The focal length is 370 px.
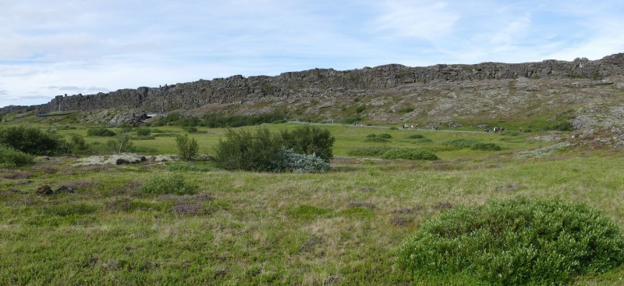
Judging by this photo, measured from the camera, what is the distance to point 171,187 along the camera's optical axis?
1766 cm

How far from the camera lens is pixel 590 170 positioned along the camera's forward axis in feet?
68.3

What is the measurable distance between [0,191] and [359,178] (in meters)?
17.4

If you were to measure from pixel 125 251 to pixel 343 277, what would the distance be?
5.44 metres

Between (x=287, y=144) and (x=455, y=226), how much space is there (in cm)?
3103

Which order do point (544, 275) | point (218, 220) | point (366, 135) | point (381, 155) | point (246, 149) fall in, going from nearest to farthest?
point (544, 275) → point (218, 220) → point (246, 149) → point (381, 155) → point (366, 135)

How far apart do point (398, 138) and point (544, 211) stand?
62.5 meters

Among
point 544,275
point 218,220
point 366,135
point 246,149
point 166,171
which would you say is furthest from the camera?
point 366,135

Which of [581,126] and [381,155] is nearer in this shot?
[381,155]

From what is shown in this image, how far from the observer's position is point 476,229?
8.66m

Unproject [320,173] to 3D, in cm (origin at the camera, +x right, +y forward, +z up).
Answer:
(64, 2894, -236)

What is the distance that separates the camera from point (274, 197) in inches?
653

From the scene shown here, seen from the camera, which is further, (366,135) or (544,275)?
(366,135)

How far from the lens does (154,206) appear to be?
14.3 metres

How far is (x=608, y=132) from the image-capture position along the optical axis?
128 ft

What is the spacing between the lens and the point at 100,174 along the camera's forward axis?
24140 millimetres

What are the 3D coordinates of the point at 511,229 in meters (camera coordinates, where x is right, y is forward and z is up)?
(4.46, 8.25, -1.93)

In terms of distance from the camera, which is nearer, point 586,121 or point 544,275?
point 544,275

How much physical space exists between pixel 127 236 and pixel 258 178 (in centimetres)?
1176

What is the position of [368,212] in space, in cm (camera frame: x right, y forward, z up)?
(204, 1333, -253)

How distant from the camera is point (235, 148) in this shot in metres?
31.8

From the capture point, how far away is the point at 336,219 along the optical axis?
12.4 meters

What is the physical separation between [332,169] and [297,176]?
10.0 m
